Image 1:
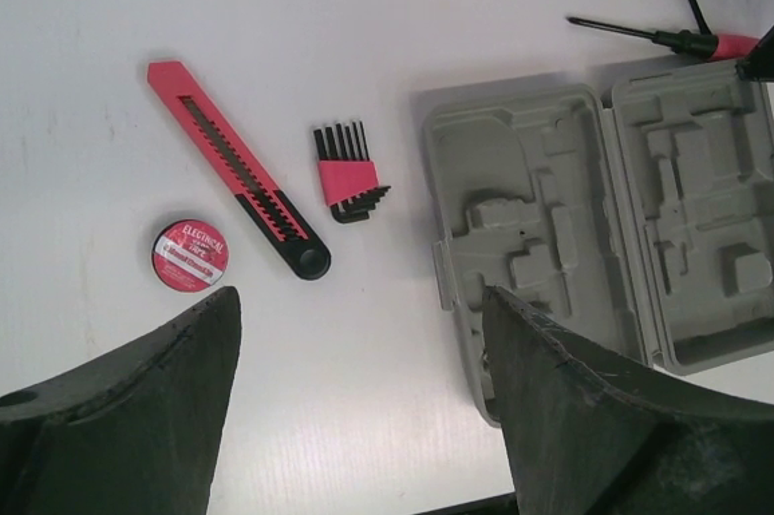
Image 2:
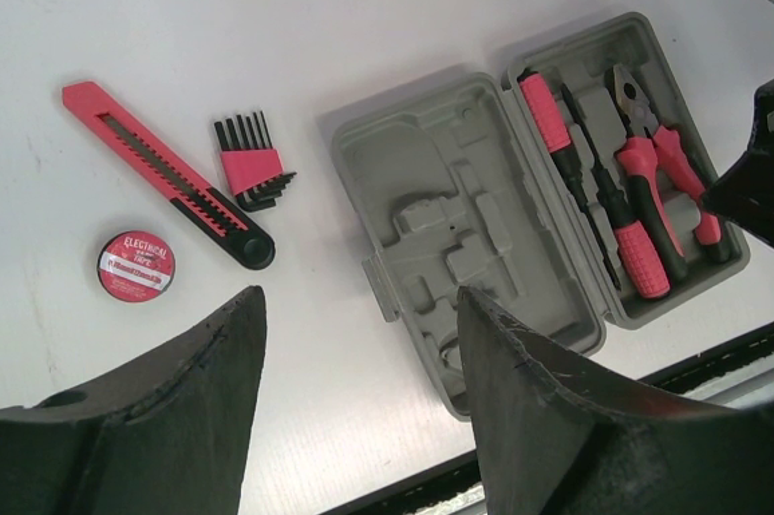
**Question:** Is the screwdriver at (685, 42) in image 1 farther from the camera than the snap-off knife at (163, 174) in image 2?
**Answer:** Yes.

